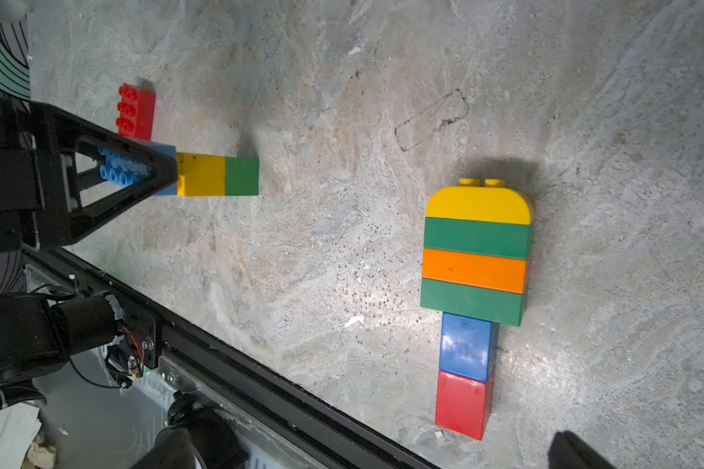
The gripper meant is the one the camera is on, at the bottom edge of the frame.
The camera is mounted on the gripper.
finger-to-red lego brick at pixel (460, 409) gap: 6.5 inches.
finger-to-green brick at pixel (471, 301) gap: 5.8 inches.
